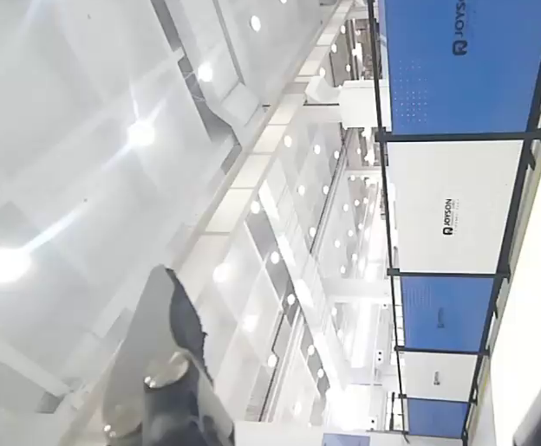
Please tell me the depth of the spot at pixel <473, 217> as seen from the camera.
225 centimetres

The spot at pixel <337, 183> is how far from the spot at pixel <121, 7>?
299 centimetres

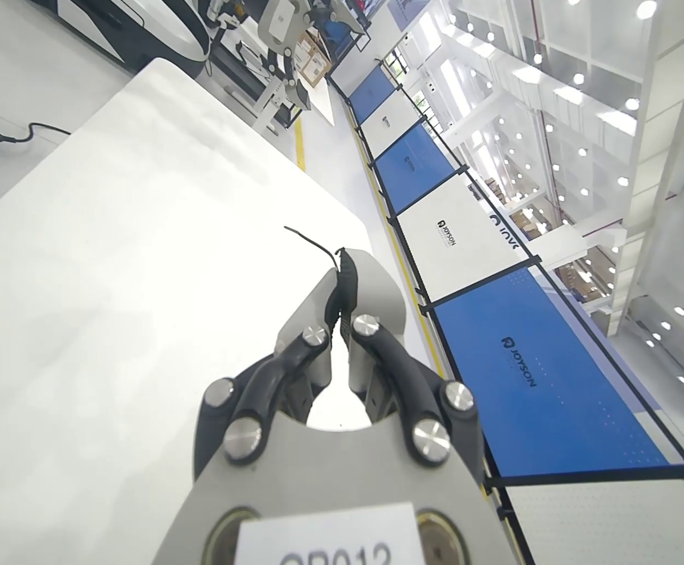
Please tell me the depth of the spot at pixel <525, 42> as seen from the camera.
319 centimetres

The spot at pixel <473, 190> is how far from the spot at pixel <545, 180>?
326 centimetres

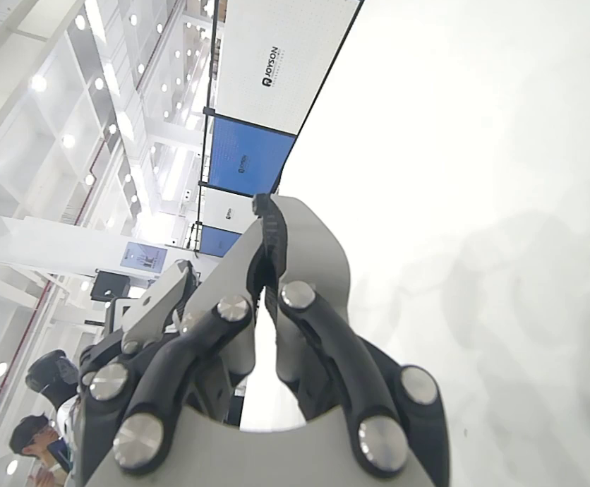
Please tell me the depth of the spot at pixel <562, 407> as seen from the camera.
10 centimetres

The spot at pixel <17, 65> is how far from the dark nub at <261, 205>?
500 centimetres

